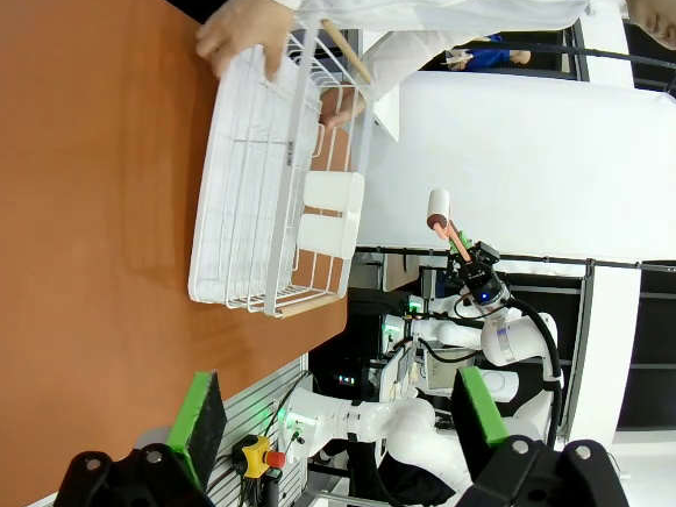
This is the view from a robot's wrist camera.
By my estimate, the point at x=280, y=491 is 1024 millimeters from the camera.
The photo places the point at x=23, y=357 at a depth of 306 millimeters.
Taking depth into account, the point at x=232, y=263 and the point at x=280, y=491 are 741 millimeters apart.
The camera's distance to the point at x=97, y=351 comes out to 399 millimeters.
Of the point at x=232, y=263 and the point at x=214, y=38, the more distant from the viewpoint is the point at x=232, y=263.
